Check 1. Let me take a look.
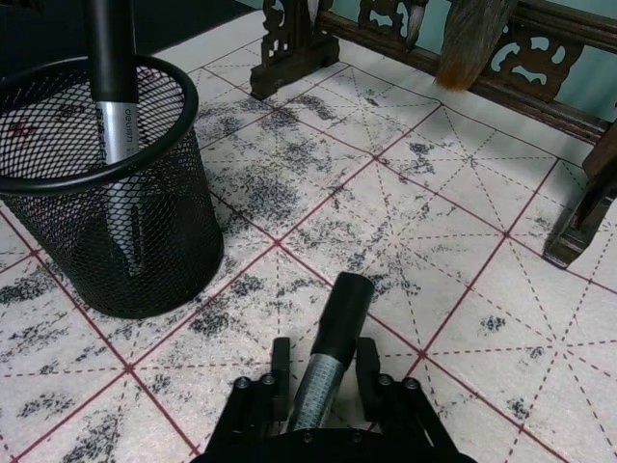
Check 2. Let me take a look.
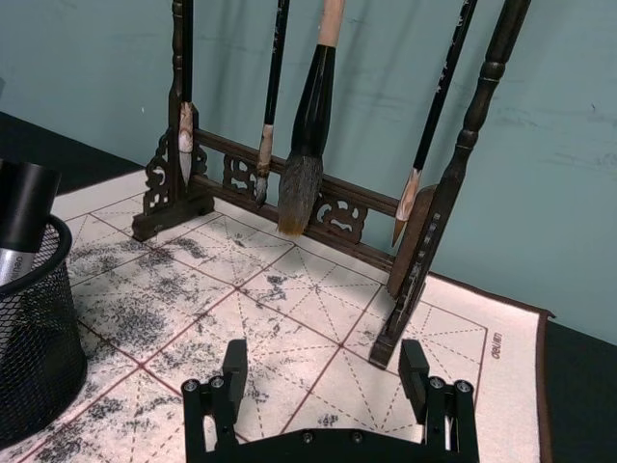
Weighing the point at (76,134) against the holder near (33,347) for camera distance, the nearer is the holder near (33,347).
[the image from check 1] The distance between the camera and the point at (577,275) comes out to two hundred twelve millimetres.
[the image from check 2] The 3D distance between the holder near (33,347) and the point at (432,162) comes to three hundred thirty-three millimetres.
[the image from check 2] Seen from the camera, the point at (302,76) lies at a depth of three hundred eighty-eight millimetres.
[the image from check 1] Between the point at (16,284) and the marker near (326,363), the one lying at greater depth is the point at (16,284).
